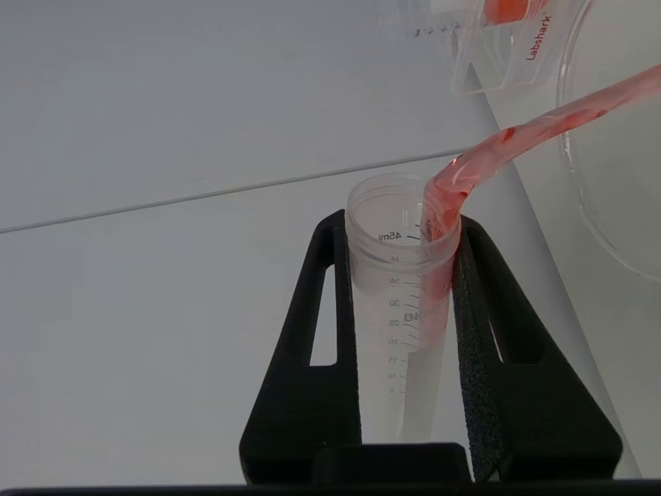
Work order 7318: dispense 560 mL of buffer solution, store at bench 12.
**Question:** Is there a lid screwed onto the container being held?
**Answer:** No, its top is open.

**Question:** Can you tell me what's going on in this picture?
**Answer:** A black gripper holds a clear, graduated plastic tube with a reddish, translucent strip-like object sticking out of its open top, near a pale surface with other clear plastic items.

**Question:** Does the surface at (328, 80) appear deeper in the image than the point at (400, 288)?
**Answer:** Yes.

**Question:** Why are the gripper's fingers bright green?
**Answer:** They aren't green; the gripper's fingers are black.

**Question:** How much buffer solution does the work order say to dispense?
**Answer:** 560 mL

